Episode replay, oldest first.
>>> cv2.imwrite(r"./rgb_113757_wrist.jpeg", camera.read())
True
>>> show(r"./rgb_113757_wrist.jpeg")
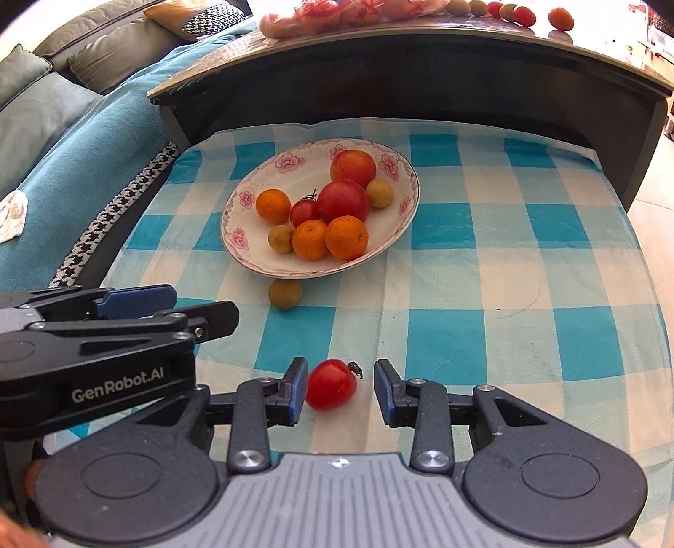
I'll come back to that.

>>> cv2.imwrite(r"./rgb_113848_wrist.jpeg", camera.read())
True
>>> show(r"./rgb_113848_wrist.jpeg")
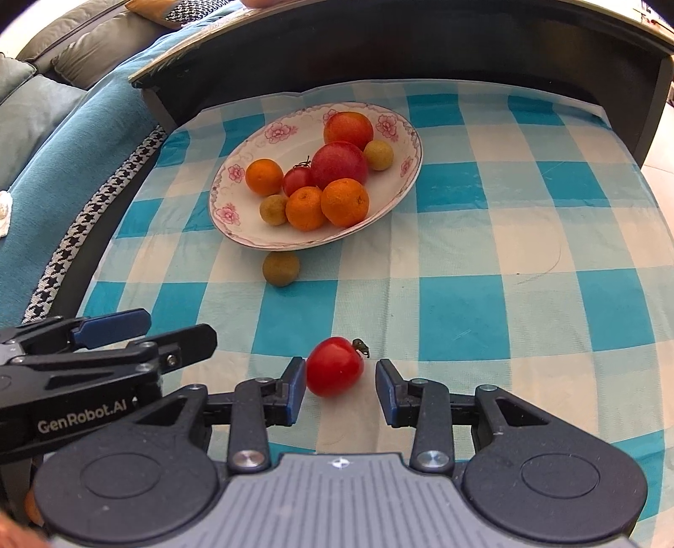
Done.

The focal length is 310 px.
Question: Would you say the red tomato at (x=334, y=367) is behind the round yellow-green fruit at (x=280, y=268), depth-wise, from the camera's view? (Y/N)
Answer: N

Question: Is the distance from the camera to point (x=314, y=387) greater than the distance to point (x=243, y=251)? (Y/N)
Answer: N

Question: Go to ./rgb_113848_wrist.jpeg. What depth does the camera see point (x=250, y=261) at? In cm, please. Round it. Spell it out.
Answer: Twenty-five centimetres

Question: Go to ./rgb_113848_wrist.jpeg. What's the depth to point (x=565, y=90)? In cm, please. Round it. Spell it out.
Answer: Twenty-two centimetres

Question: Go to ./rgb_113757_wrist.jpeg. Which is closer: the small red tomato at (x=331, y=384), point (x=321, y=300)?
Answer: The small red tomato at (x=331, y=384)

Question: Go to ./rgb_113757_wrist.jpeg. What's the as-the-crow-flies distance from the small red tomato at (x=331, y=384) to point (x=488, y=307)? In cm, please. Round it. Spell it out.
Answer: Thirteen centimetres

